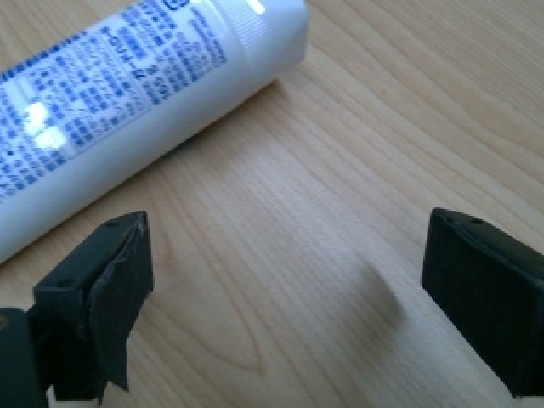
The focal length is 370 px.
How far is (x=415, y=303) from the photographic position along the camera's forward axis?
11.4 centimetres

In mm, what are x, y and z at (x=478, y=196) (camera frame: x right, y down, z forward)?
(73, -3, 133)

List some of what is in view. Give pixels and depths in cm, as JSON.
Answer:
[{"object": "tube", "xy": [67, 128], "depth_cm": 9.5}]

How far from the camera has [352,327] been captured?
109 millimetres

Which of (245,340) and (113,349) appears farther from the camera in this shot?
(245,340)

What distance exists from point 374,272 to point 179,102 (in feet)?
0.256

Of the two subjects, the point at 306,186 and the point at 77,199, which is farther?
the point at 306,186

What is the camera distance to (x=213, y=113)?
114 mm

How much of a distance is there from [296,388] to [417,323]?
0.135 ft

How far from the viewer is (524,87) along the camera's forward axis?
159 millimetres

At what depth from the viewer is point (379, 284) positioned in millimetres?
115

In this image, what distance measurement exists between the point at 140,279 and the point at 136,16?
0.071 m

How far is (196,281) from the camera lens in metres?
0.108

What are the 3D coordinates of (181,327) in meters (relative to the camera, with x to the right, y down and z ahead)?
(-0.025, 0.034, 0.102)

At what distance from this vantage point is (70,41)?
100mm

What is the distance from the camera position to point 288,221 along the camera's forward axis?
0.119m

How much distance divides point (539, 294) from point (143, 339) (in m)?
0.090

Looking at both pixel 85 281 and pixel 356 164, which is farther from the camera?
pixel 356 164
